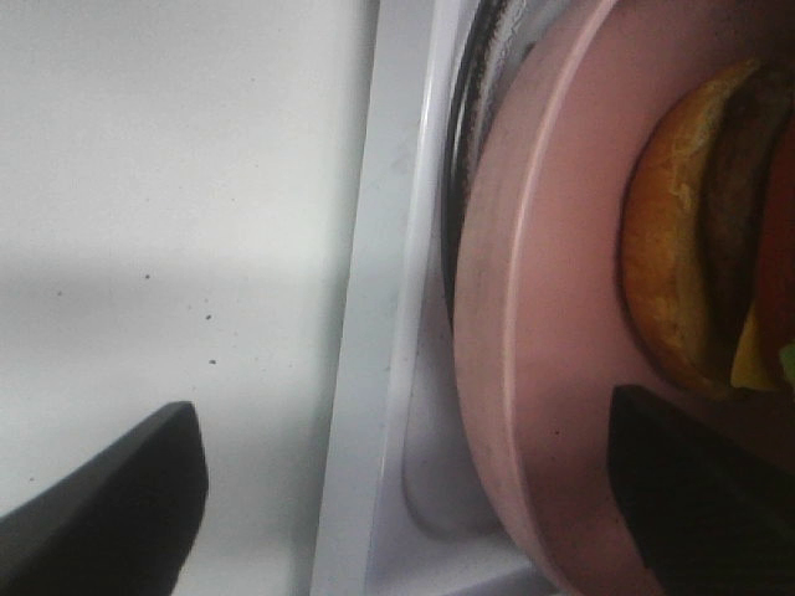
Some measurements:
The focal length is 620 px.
The pink plate at [544, 340] left of the gripper? -> No.
